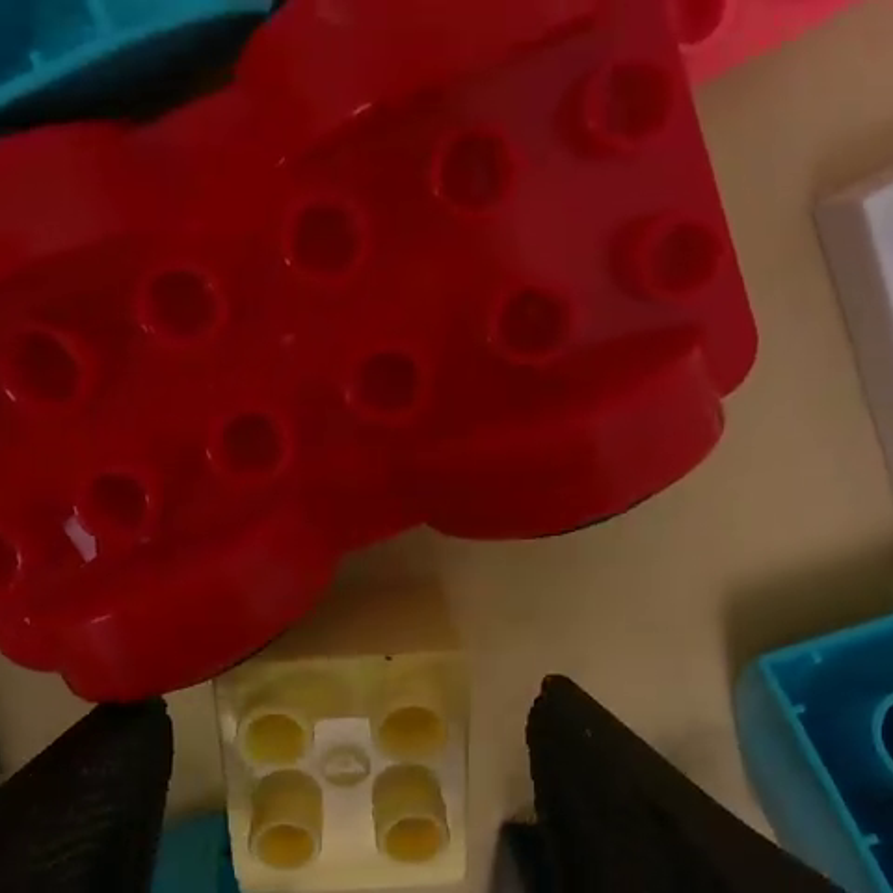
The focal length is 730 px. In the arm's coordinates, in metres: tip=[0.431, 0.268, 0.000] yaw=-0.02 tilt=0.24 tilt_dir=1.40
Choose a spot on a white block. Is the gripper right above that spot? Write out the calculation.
White block: at (886, 298)
Spot straight below the gripper: (347, 717)
Offset right in the image ≈ 0.071 m
Offset up in the image ≈ 0.052 m
Image right, in the arm's axes = (cos(yaw), sin(yaw)) = (cos(-0.02), sin(-0.02)) = (1.000, -0.020)
Image up, in the arm's axes = (-sin(yaw), cos(yaw)) = (0.020, 1.000)
Move = offset right × image right + offset up × image up = 0.071 × (1.000, -0.020) + 0.052 × (0.020, 1.000) = (0.072, 0.051) m
New position = tip + move = (0.431, 0.268) + (0.072, 0.051) = (0.503, 0.319) m
Length of the move = √(0.072² + 0.051²) = 0.088 m
Lined up (within 0.02 m)? 0.088 ≥ 0.02, so no
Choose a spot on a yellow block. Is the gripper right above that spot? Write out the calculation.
Yellow block: at (341, 700)
Spot straight below the gripper: (347, 717)
Offset right in the image ≈ 0.000 m
Offset up in the image ≈ 0.005 m
Image right, in the arm's axes = (cos(yaw), sin(yaw)) = (cos(-0.02), sin(-0.02)) = (1.000, -0.020)
Image up, in the arm's axes = (-sin(yaw), cos(yaw)) = (0.020, 1.000)
Move = offset right × image right + offset up × image up = 0.000 × (1.000, -0.020) + 0.005 × (0.020, 1.000) = (0.000, 0.005) m
New position = tip + move = (0.431, 0.268) + (0.000, 0.005) = (0.431, 0.273) m
Length of the move = √(0.000² + 0.005²) = 0.005 m
Lined up (within 0.02 m)? 0.005 < 0.02, so yes
